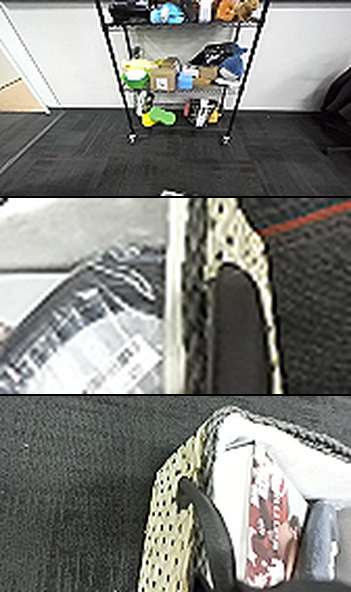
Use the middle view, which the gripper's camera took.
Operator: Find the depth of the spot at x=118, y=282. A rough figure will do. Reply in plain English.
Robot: Depth: 23 cm.
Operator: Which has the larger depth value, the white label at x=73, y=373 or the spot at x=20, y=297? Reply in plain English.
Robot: The more distant is the spot at x=20, y=297.
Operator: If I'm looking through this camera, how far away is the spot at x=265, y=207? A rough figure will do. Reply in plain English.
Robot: It's 29 cm away.
